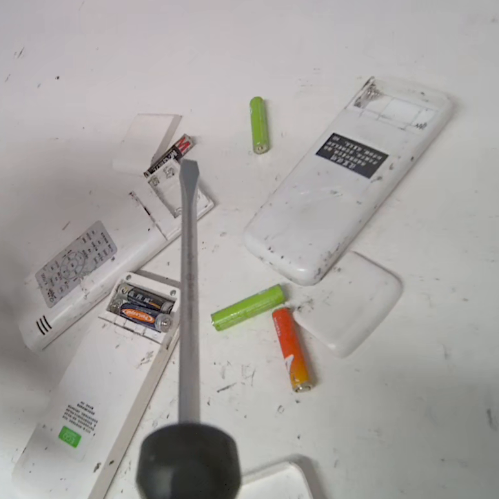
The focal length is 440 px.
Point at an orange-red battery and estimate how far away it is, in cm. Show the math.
Position in the image: (290, 344)
Opposite edges: (278, 308), (305, 391)
Apparent span = √((305 - 278)² + (391 - 308)²) = 87 px
Real span ≈ 4.3 cm
Depth = focal length · real span / apparent span = 440 · 4.3 / 87 = 21.7 cm
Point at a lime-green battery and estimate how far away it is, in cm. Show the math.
Position in the image: (268, 299)
Opposite edges: (212, 323), (283, 293)
Apparent span = √((283 - 212)² + (323 - 293)²) = 77 px
Real span ≈ 4.3 cm
Depth = focal length · real span / apparent span = 440 · 4.3 / 77 = 24.6 cm
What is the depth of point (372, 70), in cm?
29.4
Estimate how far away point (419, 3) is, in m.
0.302
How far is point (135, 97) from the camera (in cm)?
38.5
